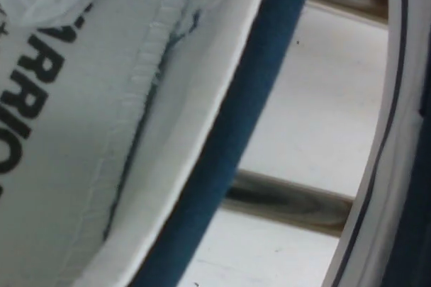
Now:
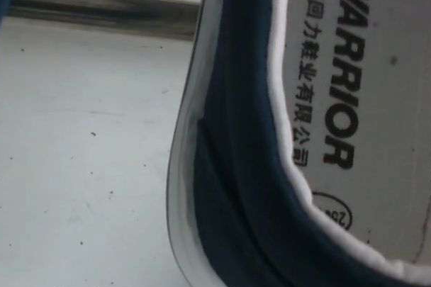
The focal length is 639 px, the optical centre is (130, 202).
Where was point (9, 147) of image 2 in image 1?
hidden
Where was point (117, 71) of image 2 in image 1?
[233, 221]
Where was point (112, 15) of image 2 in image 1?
[258, 202]
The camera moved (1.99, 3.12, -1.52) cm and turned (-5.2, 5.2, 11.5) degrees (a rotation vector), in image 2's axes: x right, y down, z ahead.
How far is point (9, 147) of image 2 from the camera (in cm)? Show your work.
In image 1: hidden, so can't triangulate
Depth by eye ≈ 23.4 cm
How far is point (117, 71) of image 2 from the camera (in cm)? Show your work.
In image 1: (233, 221)
Lens distortion: small
Corrected for the turn = (233, 221) rotated by (5.2, -5.2, -11.5) degrees = (171, 148)
Disparity in y = 148 - 71 = 77 px
Pixels from centre = 148 - 202 = -54 px
Depth = (focal length × move down - pixels from centre × move ahead) / disparity = (639 × 3.12 - (-54) × (-1.52)) / 77 = (1993.68 - 82.08) / 77 = 1911.6 / 77 = 24.8 cm
